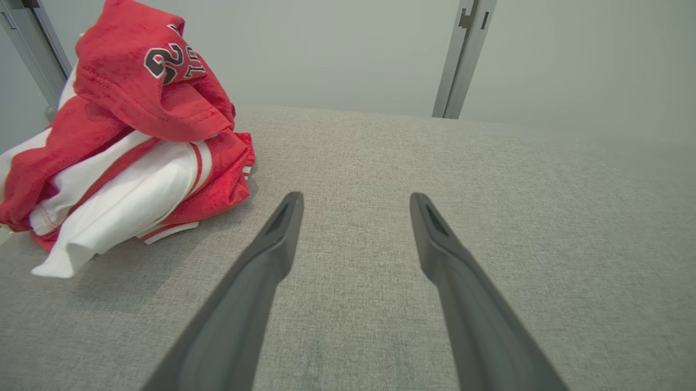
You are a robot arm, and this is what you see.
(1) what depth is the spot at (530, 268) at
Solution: 20.1 cm
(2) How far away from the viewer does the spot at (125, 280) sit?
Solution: 18.2 cm
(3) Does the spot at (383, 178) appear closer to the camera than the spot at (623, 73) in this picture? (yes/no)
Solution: yes
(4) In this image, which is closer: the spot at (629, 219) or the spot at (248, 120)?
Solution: the spot at (629, 219)
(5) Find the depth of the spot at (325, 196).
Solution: 25.0 cm
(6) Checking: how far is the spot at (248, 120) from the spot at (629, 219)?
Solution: 45.2 cm
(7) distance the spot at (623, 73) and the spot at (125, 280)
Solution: 101.2 cm
